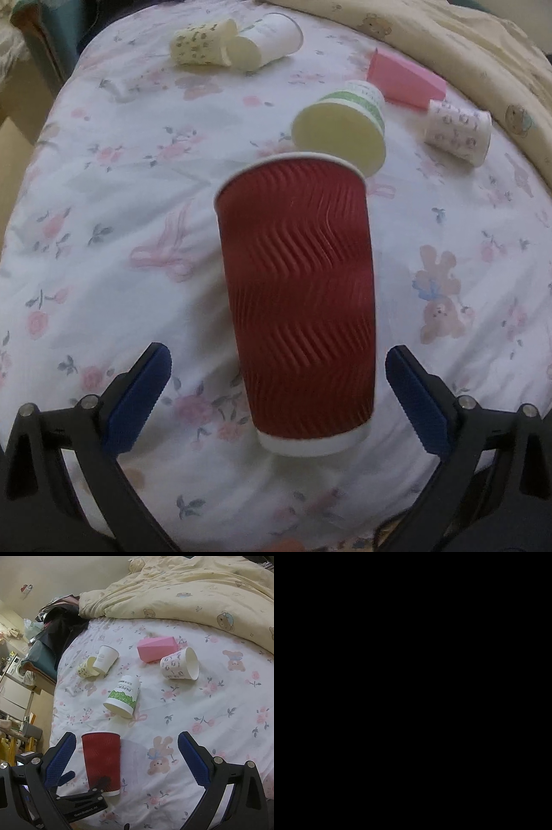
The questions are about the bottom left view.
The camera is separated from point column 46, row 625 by 870 mm.
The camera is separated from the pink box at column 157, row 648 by 320 mm.
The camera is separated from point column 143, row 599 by 432 mm.
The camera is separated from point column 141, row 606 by 436 mm.
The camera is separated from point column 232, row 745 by 171 mm.
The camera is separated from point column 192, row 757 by 86 mm.
